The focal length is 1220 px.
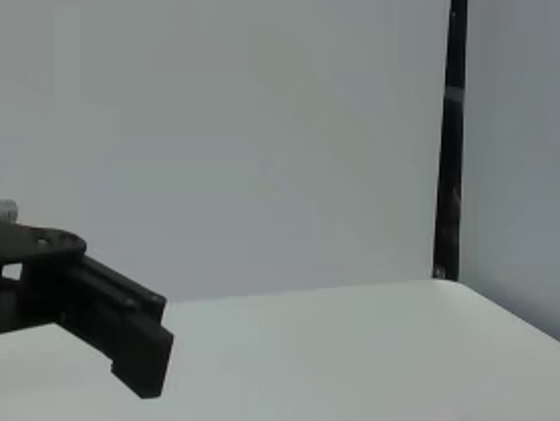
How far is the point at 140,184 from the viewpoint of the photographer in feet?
2.847

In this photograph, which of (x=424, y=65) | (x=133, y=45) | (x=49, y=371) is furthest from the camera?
(x=424, y=65)

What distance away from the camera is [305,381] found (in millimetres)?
762

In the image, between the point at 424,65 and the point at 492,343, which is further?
the point at 424,65

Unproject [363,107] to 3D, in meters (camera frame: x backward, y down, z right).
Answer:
(-0.913, -0.077, 0.063)

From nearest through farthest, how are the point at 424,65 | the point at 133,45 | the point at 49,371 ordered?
1. the point at 49,371
2. the point at 133,45
3. the point at 424,65

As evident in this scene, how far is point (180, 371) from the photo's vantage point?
2.539ft

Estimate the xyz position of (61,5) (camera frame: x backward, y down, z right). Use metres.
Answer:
(-0.811, -0.138, -0.146)

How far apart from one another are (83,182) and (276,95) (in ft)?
0.503

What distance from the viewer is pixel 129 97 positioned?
2.776 ft

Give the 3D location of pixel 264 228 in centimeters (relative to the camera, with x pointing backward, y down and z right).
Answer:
(-91.3, 1.4, -1.1)

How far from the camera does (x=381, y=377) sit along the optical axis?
2.539ft

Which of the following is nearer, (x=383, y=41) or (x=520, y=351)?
(x=520, y=351)

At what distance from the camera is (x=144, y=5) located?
830 mm

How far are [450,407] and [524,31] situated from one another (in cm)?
28.8

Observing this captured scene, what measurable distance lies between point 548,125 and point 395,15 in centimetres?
14.1

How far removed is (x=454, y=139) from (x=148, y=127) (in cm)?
25.0

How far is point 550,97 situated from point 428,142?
12.2 cm

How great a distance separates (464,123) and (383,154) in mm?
75

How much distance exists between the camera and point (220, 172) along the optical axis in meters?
0.887

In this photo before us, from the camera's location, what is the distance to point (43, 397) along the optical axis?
2.374 ft

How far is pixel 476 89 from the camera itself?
93.5 cm
